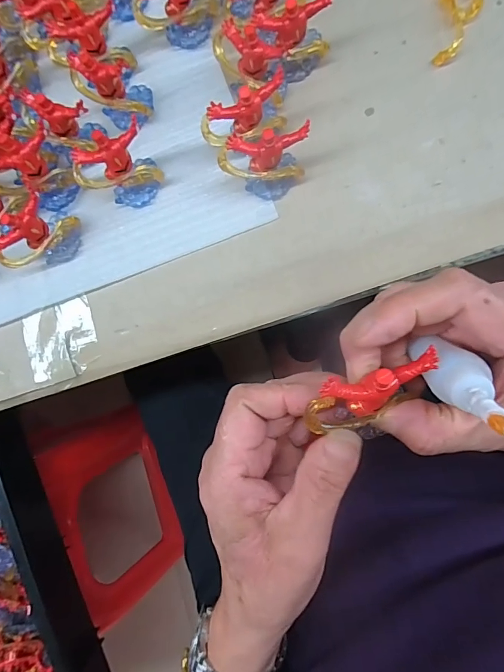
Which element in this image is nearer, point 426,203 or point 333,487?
point 333,487

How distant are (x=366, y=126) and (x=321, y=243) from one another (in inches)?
3.40

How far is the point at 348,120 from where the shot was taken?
10.95 inches

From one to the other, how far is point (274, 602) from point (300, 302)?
180 mm

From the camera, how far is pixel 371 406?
181mm

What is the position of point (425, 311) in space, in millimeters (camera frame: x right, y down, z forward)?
(66, -9, 153)

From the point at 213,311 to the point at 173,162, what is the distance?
0.111m

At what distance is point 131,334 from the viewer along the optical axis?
0.955 ft

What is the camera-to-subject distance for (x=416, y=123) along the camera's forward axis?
10.71 inches

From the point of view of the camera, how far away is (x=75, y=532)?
622 millimetres

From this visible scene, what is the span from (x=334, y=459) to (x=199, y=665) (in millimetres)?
141

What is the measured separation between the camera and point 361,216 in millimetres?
272

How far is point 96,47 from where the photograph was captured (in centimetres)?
26.9

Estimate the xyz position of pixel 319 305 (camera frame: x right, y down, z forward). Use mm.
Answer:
(48, -21, 283)

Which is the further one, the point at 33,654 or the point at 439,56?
the point at 33,654

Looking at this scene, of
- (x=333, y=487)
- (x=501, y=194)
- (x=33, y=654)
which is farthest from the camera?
(x=33, y=654)

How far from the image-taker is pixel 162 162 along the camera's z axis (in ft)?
0.941

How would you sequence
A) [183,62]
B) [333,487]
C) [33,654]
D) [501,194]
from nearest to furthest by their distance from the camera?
[333,487] → [501,194] → [183,62] → [33,654]

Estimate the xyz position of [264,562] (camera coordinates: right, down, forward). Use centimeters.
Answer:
(0.5, 9.9, 17.4)

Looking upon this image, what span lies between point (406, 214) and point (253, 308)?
0.121 metres

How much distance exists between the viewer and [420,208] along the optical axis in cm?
26.8

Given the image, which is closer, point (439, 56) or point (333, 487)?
point (333, 487)

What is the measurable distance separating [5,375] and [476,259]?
351mm
